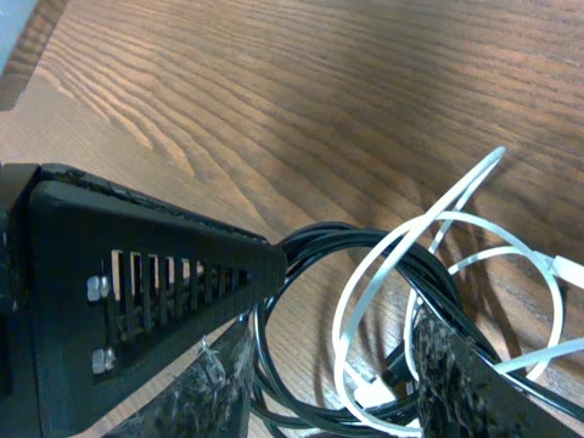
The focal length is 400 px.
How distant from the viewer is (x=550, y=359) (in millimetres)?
148

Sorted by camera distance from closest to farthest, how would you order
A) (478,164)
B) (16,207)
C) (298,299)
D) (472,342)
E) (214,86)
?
1. (16,207)
2. (472,342)
3. (478,164)
4. (298,299)
5. (214,86)

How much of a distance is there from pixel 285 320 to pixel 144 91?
0.802ft

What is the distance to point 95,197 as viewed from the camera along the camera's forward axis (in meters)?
0.104

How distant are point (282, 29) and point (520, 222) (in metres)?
0.201

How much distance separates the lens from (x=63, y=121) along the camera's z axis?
0.423m

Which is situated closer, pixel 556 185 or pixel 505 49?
pixel 556 185

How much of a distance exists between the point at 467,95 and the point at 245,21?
0.603ft

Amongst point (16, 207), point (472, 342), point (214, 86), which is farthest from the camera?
point (214, 86)

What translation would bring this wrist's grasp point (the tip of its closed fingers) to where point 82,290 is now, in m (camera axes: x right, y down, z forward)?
(-0.057, -0.017, 0.003)

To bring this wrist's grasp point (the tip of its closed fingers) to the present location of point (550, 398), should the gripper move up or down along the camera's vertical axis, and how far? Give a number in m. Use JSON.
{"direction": "down", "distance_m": 0.035}

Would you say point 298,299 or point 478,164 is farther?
point 298,299

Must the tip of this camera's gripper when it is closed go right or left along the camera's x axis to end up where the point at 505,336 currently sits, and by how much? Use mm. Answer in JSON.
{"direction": "right", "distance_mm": 83}

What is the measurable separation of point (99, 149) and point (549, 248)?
36.5cm

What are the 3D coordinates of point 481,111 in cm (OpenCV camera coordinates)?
(9.2, -5.2, 18.4)

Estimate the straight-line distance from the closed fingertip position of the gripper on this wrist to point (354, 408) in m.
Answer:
0.080

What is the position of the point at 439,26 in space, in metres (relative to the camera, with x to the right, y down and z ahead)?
(0.080, -0.104, 0.206)

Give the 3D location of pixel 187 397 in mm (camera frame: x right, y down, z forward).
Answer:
(-16, 28, 64)

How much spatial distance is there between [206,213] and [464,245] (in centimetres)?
17.1

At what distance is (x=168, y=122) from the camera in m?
0.323

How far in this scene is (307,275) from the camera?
0.725ft

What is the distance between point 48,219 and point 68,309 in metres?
0.022

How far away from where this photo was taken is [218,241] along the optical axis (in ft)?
0.409

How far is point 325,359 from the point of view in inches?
8.04

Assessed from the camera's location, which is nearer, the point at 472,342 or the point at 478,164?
the point at 472,342

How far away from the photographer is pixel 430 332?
86 millimetres

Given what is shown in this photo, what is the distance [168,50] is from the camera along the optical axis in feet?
1.130
